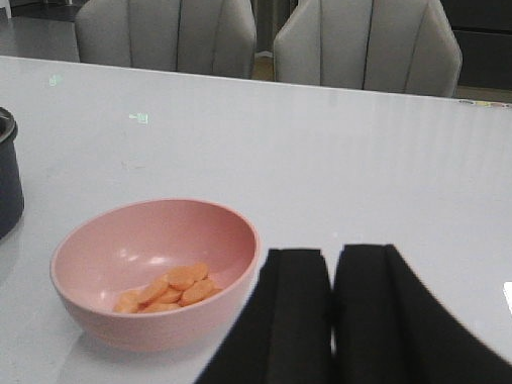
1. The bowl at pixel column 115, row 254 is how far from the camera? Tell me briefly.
35.8 cm.
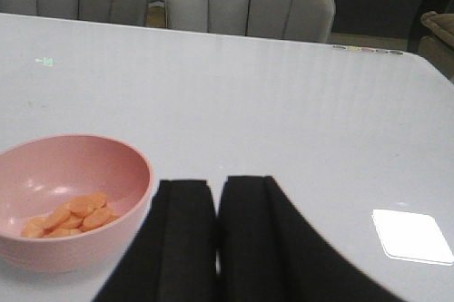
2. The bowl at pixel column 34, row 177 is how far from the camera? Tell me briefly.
37.6 cm.
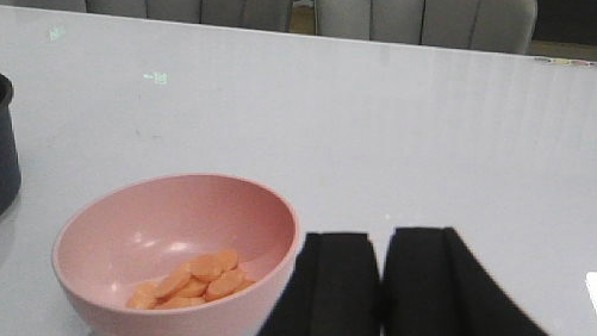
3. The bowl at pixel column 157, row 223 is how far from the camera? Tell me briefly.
38.1 cm.
